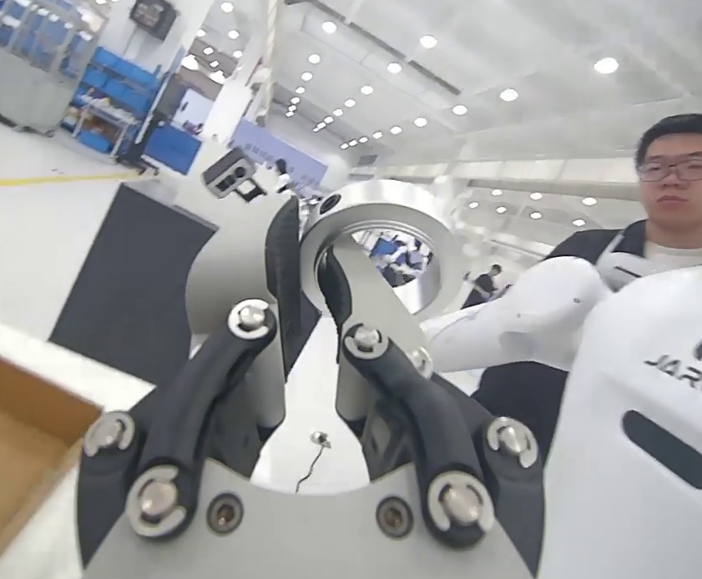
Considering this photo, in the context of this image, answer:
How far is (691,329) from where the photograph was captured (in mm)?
304

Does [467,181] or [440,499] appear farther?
[467,181]

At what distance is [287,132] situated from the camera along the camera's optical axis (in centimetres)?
727.1

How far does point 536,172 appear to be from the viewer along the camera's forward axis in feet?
22.447

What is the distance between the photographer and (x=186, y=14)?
4521mm

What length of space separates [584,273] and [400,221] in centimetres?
46.4

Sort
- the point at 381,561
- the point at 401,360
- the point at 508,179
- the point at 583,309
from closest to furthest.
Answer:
the point at 381,561 < the point at 401,360 < the point at 583,309 < the point at 508,179

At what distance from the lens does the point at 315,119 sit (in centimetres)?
728.3

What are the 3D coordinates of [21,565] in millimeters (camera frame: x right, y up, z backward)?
(-300, -256, -345)

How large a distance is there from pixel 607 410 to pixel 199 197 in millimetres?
1147

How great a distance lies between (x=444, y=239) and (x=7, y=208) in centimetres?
362.8

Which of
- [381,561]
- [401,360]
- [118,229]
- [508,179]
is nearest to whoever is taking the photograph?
[381,561]

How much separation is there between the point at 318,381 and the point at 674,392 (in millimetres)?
2854

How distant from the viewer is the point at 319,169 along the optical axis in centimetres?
722.5

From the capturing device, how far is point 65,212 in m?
3.165

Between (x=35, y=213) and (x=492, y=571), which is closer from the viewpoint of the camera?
(x=492, y=571)

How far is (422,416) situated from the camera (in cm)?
7.9

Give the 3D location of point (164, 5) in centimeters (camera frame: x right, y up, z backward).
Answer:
(-235.2, 360.4, -437.3)

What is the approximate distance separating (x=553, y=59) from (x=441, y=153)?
267.7 cm

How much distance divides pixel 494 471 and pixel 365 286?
1.98 inches

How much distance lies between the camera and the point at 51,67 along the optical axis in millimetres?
4316

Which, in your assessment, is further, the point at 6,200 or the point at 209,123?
the point at 209,123

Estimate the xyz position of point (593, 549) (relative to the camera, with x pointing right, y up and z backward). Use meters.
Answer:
(0.185, -0.198, -0.333)
